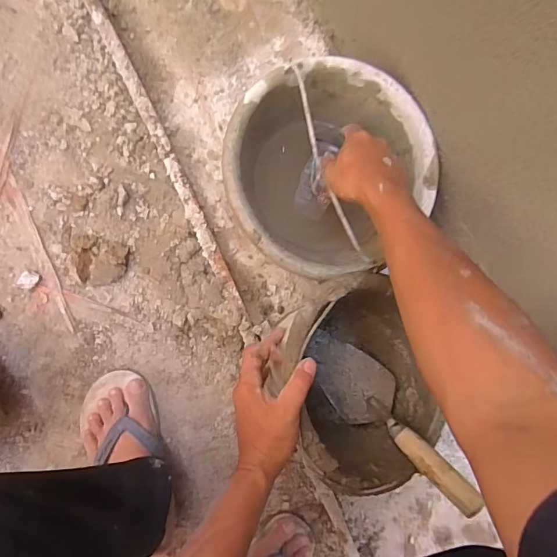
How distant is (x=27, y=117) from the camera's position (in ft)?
2.00

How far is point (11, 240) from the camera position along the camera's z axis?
61.8 centimetres

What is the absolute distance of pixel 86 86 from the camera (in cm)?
62.2

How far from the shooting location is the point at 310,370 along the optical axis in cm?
43.0

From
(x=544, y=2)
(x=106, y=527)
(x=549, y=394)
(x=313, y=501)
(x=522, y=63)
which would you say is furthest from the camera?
(x=313, y=501)

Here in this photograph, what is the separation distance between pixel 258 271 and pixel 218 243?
0.246 ft

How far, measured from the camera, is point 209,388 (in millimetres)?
660

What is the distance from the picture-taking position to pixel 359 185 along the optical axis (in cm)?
44.4

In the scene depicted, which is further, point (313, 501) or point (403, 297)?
point (313, 501)

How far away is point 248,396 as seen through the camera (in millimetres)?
446

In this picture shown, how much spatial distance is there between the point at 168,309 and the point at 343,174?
0.35 metres

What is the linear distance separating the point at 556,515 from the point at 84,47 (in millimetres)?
754

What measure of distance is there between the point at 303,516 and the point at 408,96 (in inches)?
25.66

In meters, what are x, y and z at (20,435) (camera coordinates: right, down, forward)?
(-0.386, 0.235, 0.626)

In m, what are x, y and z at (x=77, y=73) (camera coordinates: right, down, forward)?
(-0.300, -0.305, 0.622)

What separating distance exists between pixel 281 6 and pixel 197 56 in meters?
0.15

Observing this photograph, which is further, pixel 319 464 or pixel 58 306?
pixel 58 306

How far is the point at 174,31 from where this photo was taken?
0.62m

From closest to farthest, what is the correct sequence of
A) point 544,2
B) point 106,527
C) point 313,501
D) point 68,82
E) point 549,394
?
point 549,394 → point 544,2 → point 106,527 → point 68,82 → point 313,501

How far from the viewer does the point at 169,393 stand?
2.141 feet

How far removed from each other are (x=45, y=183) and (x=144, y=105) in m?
0.19

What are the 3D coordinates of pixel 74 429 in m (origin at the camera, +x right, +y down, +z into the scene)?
(-0.310, 0.230, 0.635)
